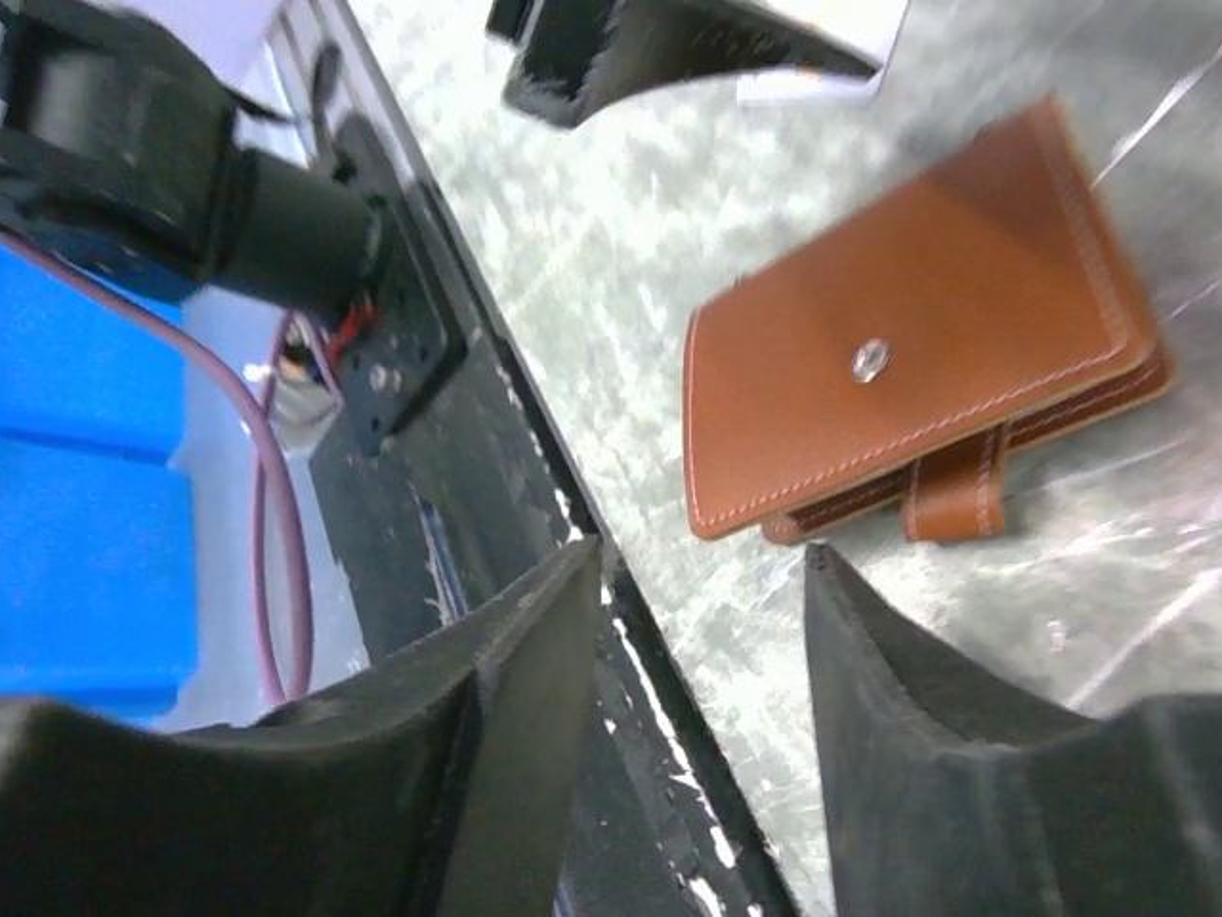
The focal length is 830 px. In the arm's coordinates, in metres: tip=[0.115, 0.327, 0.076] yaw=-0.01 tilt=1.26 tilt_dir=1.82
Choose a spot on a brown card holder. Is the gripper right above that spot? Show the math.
Brown card holder: at (942, 335)
Spot straight below the gripper: (880, 595)
Gap right in the picture ≈ 0.035 m
Gap up in the picture ≈ 0.047 m
Picture right, in the arm's axes = (cos(yaw), sin(yaw)) = (cos(-0.01), sin(-0.01)) = (1.000, -0.010)
Picture up, in the arm's axes = (-sin(yaw), cos(yaw)) = (0.010, 1.000)
Move = gap right * picture right + gap up * picture up = 0.035 * (1.000, -0.010) + 0.047 * (0.010, 1.000) = (0.035, 0.047) m
Goal = tip + move = (0.115, 0.327) + (0.035, 0.047) = (0.150, 0.374) m
Length of the move = sqrt(0.035^2 + 0.047^2) = 0.059 m
Lined up (within 0.02 m)? 0.059 >= 0.02, so no
